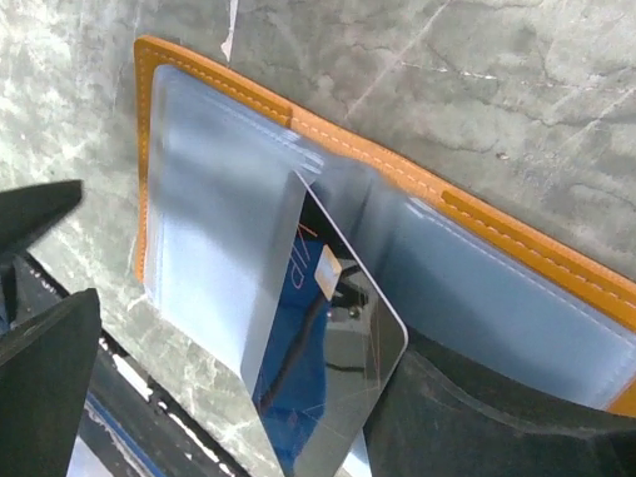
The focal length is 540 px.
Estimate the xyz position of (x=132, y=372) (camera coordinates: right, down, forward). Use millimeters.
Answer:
(-96, 69, 269)

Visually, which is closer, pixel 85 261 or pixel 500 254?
pixel 500 254

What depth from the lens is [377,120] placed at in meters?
0.130

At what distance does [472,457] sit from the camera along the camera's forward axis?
0.073 m

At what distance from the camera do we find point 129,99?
7.25 inches

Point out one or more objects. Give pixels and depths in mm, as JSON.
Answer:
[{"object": "card holder", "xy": [517, 244], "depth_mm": 119}]

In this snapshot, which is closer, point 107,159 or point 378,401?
point 378,401

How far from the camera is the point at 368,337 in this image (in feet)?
0.416

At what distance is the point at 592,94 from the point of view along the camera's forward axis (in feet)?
0.339

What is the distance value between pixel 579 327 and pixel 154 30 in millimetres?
139

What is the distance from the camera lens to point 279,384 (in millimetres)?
160

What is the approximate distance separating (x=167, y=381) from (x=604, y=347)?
0.189m

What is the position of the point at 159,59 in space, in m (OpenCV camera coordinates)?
(-0.049, -0.055, 0.162)

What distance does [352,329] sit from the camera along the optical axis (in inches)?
5.20

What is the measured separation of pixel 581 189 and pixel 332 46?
0.062 m

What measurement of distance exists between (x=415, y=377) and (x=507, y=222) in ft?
0.141

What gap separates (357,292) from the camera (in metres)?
0.129

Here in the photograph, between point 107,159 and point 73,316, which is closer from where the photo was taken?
point 73,316
